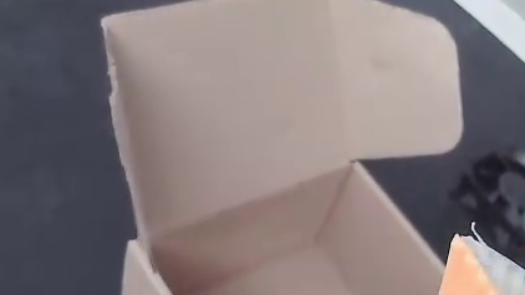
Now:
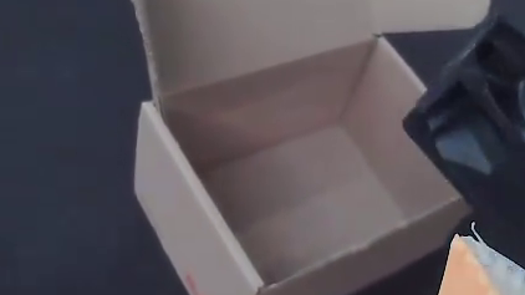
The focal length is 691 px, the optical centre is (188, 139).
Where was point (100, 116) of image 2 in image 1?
[85, 242]
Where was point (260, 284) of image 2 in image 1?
out of view
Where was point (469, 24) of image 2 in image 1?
[443, 149]
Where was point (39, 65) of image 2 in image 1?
[24, 190]
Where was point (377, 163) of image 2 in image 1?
[352, 281]
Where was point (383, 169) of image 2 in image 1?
[358, 287]
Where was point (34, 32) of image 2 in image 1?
[17, 156]
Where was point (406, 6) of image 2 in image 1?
[381, 135]
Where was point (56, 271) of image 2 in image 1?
out of view
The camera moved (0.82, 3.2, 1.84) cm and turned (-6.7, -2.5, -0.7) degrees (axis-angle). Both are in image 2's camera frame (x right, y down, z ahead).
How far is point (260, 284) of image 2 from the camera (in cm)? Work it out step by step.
Same point in image 1: out of view, so can't triangulate
Depth by eye ≈ 31.7 cm
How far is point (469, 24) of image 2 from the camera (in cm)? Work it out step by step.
Same point in image 1: (443, 149)
Lens distortion: too large to triangulate
Depth by eye ≈ 38.9 cm
